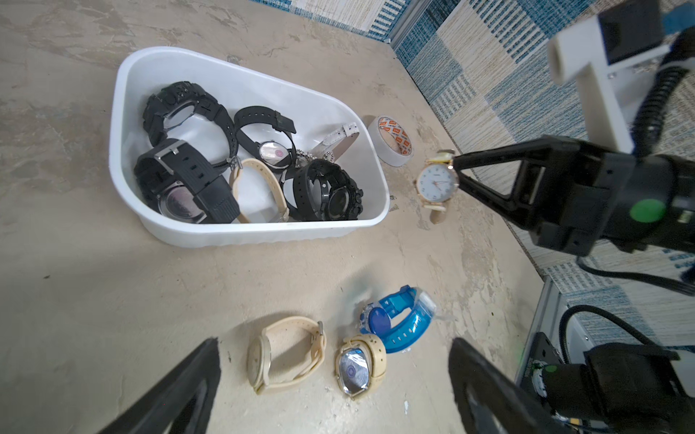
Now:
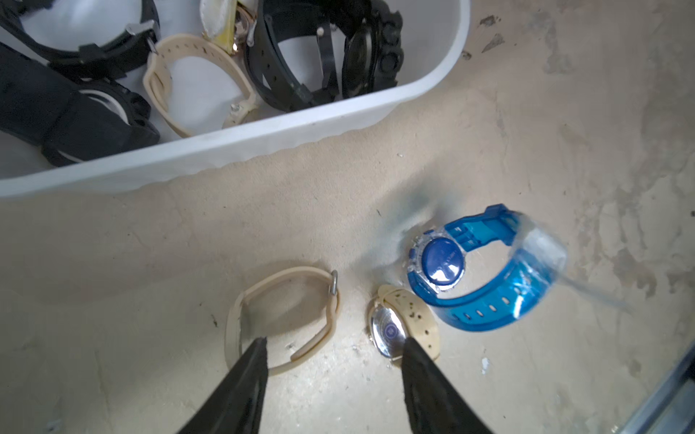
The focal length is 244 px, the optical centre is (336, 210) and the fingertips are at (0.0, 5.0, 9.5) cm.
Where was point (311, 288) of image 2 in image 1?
[299, 337]
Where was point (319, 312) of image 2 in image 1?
[304, 356]
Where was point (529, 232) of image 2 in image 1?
[420, 293]
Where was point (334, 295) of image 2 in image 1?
[322, 335]
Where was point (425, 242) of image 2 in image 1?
[369, 309]
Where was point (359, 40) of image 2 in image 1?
[341, 193]
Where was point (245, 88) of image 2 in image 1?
[282, 203]
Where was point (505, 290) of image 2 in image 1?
[410, 323]
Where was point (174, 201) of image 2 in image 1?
[215, 261]
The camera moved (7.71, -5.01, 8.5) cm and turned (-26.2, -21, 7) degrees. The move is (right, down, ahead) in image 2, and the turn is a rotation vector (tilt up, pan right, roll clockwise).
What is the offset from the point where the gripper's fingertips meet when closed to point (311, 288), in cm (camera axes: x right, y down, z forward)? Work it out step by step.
Match in image 1: (299, 337)
Lens distortion: small
Without the rotation = (299, 337) rotated by (26.2, 21, -7) degrees = (398, 214)
Disparity in x = 398 - 311 = 87 px
Pixels from centre = 398 - 336 = 62 px
Depth = (focal length × move right - pixels from centre × move ahead) / disparity = (244 × 7.71 - 62 × 8.5) / 87 = (1881.24 - 527) / 87 = 1354.24 / 87 = 15.6 cm
Right of the camera ≈ -1.6 cm
Down from the camera ≈ 4.6 cm
Offset = (right, down, depth) - fingertips = (-1.6, 4.6, 15.6) - (0.0, 5.0, 9.5) = (-1.6, -0.4, 6.1) cm
Between the fingers? no
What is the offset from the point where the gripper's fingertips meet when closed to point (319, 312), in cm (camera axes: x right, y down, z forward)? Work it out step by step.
Match in image 1: (304, 356)
Lens distortion: small
Without the rotation = (304, 356) rotated by (26.2, 21, -7) degrees = (404, 229)
Disparity in x = 404 - 319 = 85 px
Pixels from centre = 404 - 336 = 68 px
Depth = (focal length × move right - pixels from centre × move ahead) / disparity = (244 × 7.71 - 68 × 8.5) / 85 = (1881.24 - 578) / 85 = 1303.24 / 85 = 15.3 cm
Right of the camera ≈ -1.0 cm
Down from the camera ≈ 6.0 cm
Offset = (right, down, depth) - fingertips = (-1.0, 6.0, 15.3) - (0.0, 5.0, 9.5) = (-1.0, 1.0, 5.8) cm
Between the fingers? no
